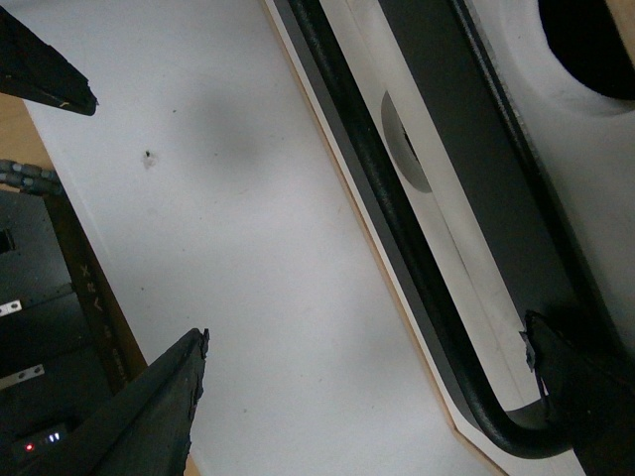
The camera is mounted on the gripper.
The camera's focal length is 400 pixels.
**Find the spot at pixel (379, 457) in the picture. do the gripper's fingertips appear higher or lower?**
Higher.

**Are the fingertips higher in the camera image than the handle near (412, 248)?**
No.

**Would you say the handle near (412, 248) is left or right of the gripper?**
Right.

